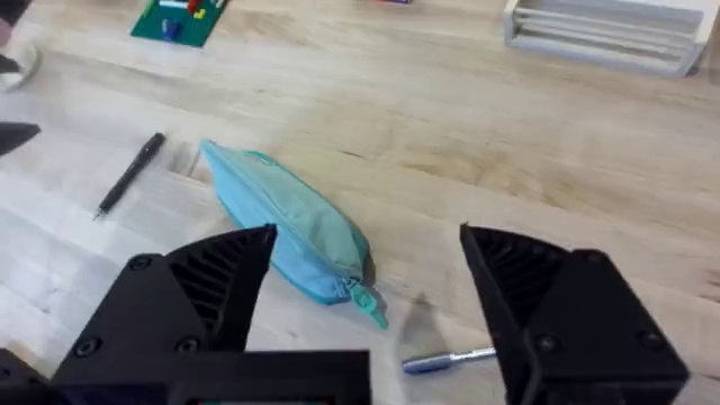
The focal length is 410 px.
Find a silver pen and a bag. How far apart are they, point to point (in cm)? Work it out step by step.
Silver pen: at (451, 360), depth ≈ 37.4 cm
Bag: at (286, 234), depth ≈ 36.7 cm
Difference in the image plane ≈ 18.8 cm
Depth difference = 37.4 − 36.7 = 0.7 cm
Total distance = √(difference in the image plane² + depth difference²) = √(18.8² + 0.7²) = 18.8 cm
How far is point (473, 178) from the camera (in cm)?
43.5
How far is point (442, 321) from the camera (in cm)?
39.2
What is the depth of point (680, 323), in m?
0.340
